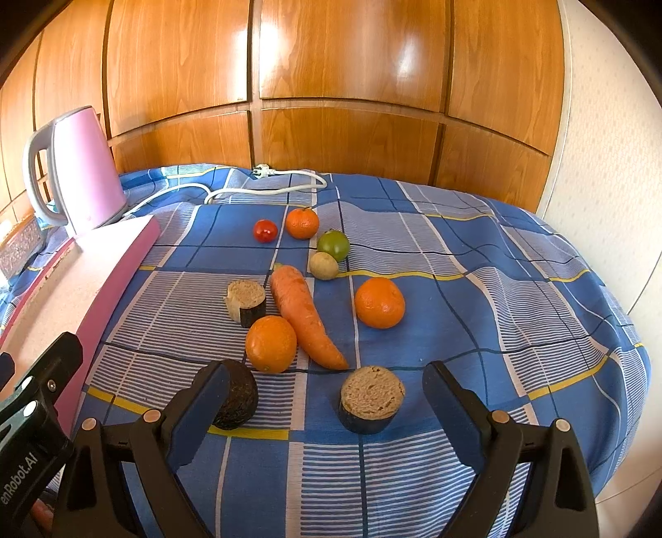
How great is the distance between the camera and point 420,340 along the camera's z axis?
184 mm

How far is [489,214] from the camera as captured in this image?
36.9cm

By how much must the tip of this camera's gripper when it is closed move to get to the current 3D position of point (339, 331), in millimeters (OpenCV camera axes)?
(9, -4, 64)

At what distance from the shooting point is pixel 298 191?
39.2 centimetres

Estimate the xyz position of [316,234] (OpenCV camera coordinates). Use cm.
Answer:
(-1.1, -6.7, 30.7)

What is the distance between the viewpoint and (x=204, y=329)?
186 mm

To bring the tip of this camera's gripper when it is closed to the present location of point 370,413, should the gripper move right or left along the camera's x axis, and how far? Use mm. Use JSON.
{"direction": "right", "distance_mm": 22}

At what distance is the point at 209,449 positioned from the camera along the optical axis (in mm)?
115

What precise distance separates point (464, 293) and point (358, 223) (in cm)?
16.0

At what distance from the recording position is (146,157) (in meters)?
0.420

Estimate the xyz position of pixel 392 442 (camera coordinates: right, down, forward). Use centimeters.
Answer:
(3.9, 8.9, 12.4)

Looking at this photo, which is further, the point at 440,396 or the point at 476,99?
the point at 476,99

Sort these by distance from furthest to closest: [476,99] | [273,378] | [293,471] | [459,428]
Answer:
[476,99] → [273,378] → [293,471] → [459,428]

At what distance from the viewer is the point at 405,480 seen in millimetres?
106

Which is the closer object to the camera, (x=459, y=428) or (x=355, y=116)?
(x=459, y=428)

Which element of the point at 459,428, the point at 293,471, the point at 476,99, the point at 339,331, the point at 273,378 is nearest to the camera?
the point at 459,428

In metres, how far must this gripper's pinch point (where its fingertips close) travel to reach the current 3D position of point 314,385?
0.037

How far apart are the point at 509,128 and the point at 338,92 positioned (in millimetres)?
410

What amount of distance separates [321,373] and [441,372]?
0.288 feet

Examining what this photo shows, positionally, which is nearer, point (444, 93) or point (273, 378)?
point (273, 378)

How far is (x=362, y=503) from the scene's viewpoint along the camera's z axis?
0.097 meters

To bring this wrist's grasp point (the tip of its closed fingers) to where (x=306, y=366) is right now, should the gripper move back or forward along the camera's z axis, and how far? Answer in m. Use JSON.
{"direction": "forward", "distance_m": 0.036}

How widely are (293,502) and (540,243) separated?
0.523 m

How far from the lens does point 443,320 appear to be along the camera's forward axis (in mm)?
200

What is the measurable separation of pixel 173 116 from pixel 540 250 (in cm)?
75.7

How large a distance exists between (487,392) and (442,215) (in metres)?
0.312

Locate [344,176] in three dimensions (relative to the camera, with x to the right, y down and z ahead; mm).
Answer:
(37, -217, 458)
